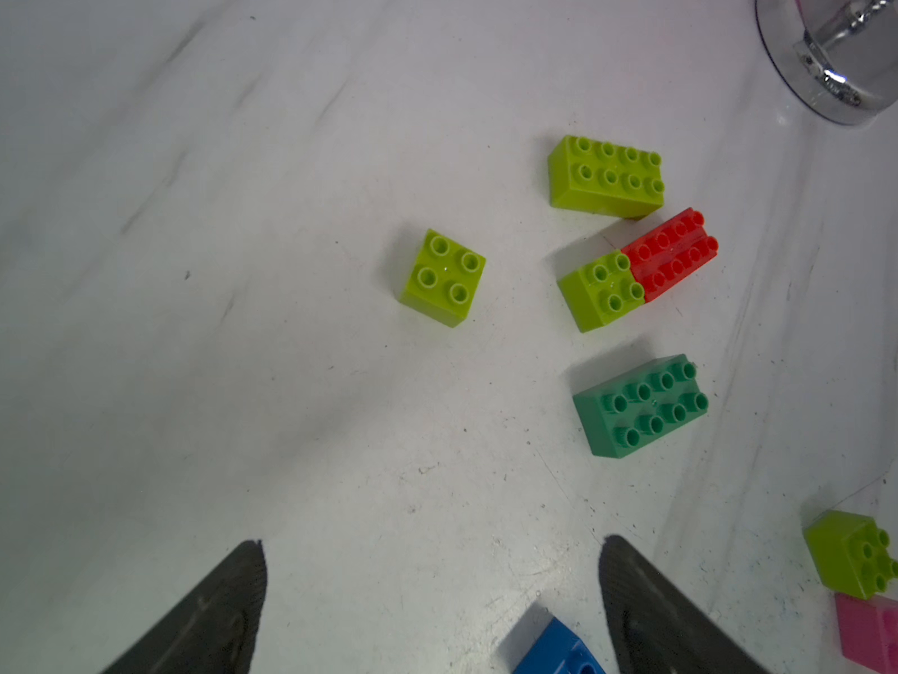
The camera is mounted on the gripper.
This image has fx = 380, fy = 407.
Query: Suppose the image is cut down the middle and the two halves trade places. Would the small lime brick located at [601, 288] then sit in the left-hand half?
Result: yes
Query: Drawing a vertical line through the small lime brick located at [601, 288], how many of the lime-green square studded brick located at [444, 282] and the small lime brick located at [601, 288] lie strictly to its right in the picture: none or one?
Result: none
